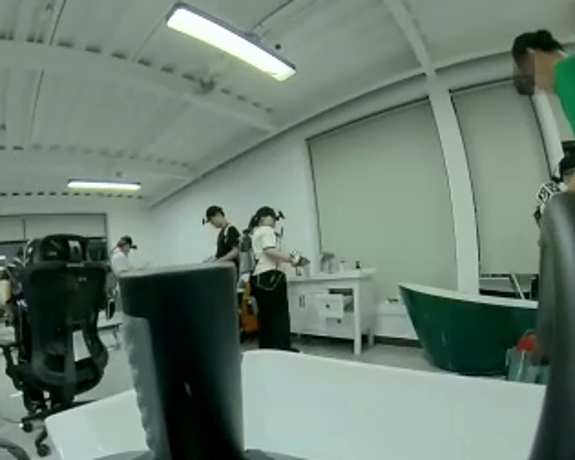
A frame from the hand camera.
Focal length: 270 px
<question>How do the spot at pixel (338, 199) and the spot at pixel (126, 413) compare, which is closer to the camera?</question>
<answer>The spot at pixel (126, 413) is closer.</answer>
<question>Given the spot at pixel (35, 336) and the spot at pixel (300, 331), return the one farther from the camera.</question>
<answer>The spot at pixel (300, 331), by depth.</answer>
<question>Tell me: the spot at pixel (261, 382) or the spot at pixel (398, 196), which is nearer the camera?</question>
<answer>The spot at pixel (261, 382), it seems.</answer>
